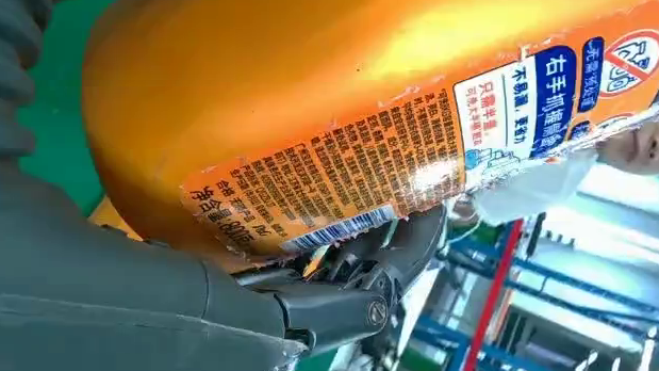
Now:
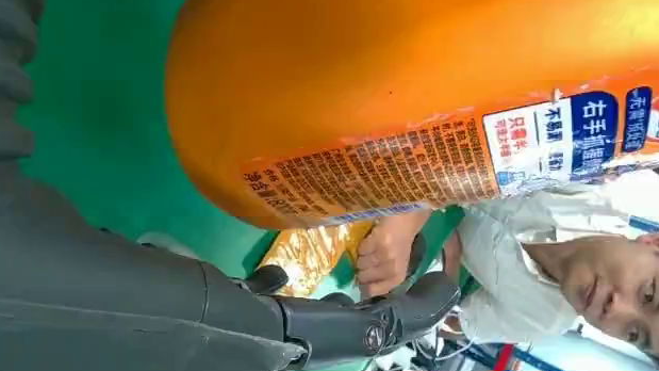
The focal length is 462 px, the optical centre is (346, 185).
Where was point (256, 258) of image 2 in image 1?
hidden
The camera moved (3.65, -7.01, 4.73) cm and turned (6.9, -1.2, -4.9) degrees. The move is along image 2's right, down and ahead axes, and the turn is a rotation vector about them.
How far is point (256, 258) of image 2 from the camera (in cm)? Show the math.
Same point in image 1: hidden, so can't triangulate
Estimated depth ~ 43.8 cm
